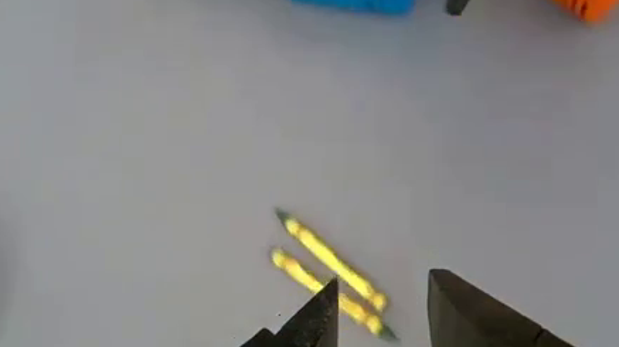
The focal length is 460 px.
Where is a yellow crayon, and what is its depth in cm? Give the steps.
Pixel: (299, 231)
Endpoints: (277, 212), (384, 306)
Size in the image = sqrt((384 - 277)^2 + (306 - 212)^2) = 142 px
Actual size: about 9.1 cm
Distance from the camera = focal length * actual size / size in the image = 460 * 9.1 / 142 = 29.5 cm
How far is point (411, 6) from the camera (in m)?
0.321
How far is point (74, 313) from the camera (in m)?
0.304
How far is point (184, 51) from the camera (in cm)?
34.5
